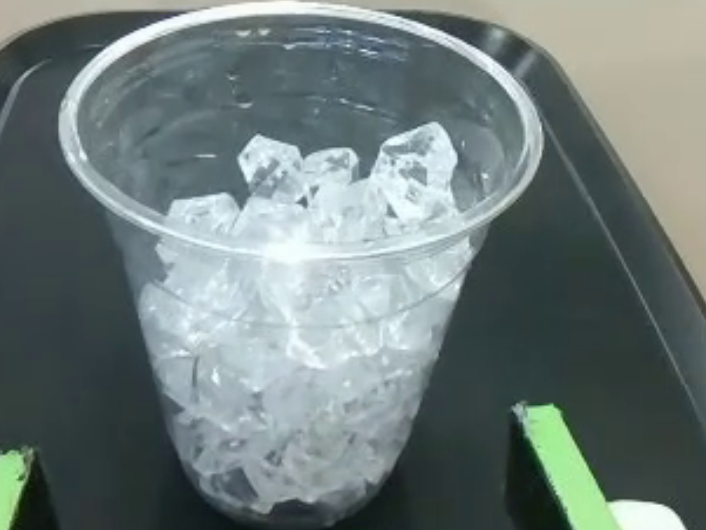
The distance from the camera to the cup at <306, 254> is 13.4 centimetres.
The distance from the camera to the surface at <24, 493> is 11.9 centimetres.
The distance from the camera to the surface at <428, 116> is 18.6 centimetres.
